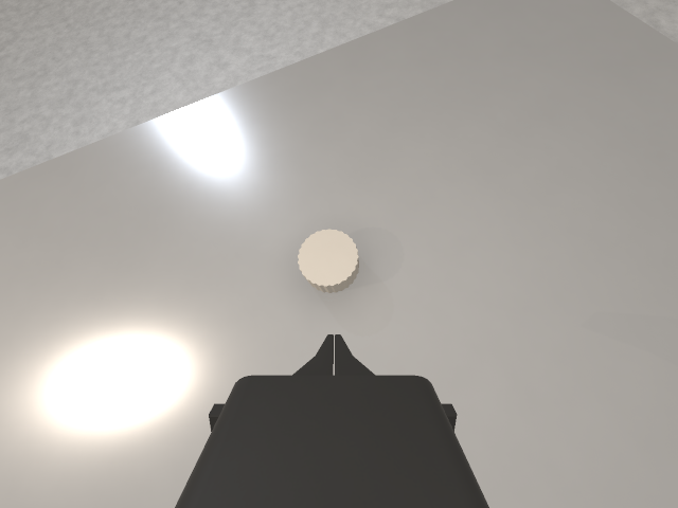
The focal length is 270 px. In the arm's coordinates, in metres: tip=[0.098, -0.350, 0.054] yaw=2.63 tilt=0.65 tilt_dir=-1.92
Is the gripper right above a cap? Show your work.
Cap: pixel (328, 260)
Where the gripper would land, going straight down: (347, 347)
Offset right in the picture ≈ -0.015 m
Offset up in the picture ≈ 0.076 m
Picture right, in the arm's axes = (cos(yaw), sin(yaw)) = (cos(2.63), sin(2.63)) = (-0.872, 0.490)
Picture up, in the arm's axes = (-sin(yaw), cos(yaw)) = (-0.490, -0.872)
Move = offset right × picture right + offset up × picture up = -0.015 × (-0.872, 0.490) + 0.076 × (-0.490, -0.872) = (-0.024, -0.074) m
Goal = tip + move = (0.098, -0.350) + (-0.024, -0.074) = (0.074, -0.424) m
Distance to move = √((-0.024)² + (-0.074)²) = 0.078 m
Lined up (within 0.02 m)? 0.078 ≥ 0.02, so no
